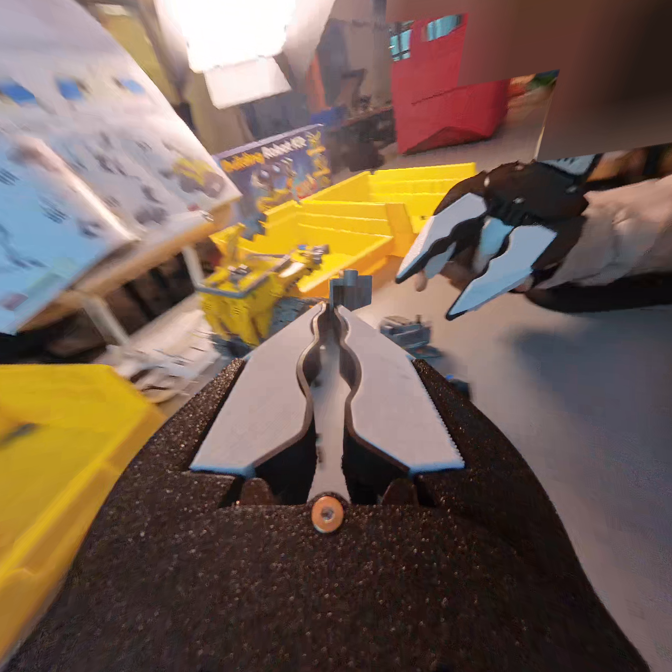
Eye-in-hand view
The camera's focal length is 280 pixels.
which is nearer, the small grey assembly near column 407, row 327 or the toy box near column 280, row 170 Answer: The small grey assembly.
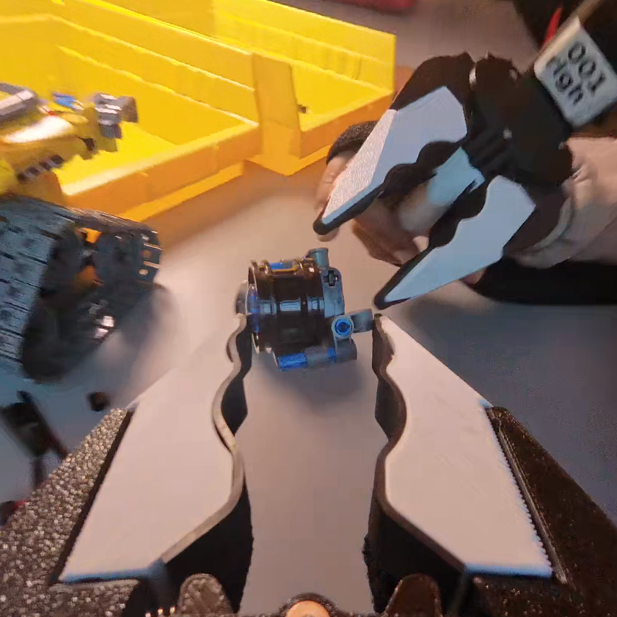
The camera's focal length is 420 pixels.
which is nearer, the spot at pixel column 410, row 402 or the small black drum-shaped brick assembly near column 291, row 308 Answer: The spot at pixel column 410, row 402.
